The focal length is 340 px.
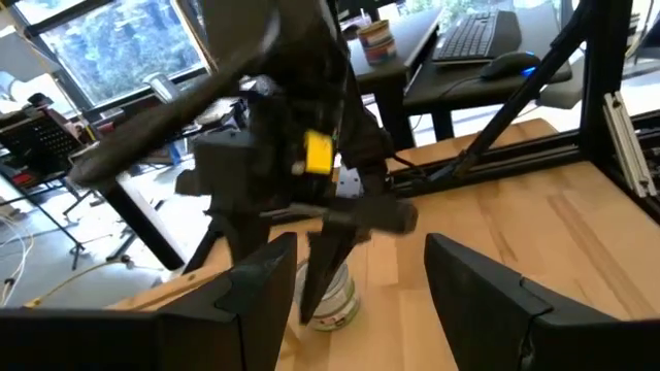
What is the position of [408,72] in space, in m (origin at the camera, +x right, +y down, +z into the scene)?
(0.191, -0.293, 0.839)

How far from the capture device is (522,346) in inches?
2.41

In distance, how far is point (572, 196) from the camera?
0.487m

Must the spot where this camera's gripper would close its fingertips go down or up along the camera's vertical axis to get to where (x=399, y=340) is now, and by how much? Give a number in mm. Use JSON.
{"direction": "down", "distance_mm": 162}

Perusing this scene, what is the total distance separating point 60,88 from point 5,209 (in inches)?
68.20

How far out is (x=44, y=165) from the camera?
1996 mm

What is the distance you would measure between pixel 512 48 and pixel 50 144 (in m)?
2.387

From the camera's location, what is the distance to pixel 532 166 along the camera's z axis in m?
0.556

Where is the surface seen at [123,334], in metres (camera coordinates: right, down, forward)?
(-0.022, 0.015, 0.035)

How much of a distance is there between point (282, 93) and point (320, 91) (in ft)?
0.081

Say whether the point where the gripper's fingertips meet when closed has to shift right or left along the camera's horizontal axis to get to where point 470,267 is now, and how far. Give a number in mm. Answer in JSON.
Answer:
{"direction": "right", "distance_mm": 23}

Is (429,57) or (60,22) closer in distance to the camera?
(429,57)

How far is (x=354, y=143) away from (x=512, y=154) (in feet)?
0.947

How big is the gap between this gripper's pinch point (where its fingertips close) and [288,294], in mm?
31

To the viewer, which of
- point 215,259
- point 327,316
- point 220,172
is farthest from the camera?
point 215,259

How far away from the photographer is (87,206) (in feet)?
11.572

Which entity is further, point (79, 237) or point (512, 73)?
point (79, 237)

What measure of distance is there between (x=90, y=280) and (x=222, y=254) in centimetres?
241.5

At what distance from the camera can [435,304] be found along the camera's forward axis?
98mm

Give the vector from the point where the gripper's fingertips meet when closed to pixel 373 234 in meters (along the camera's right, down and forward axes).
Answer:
(0.058, 0.057, 0.452)

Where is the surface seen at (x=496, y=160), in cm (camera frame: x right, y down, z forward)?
(29.5, -5.2, 60.0)

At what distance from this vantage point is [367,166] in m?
0.606

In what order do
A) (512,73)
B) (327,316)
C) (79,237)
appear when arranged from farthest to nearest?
(79,237)
(512,73)
(327,316)

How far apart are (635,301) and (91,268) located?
10.323ft

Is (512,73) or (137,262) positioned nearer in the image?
(512,73)

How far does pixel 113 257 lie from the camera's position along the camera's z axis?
2573 mm

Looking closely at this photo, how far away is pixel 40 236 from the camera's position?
3390 mm
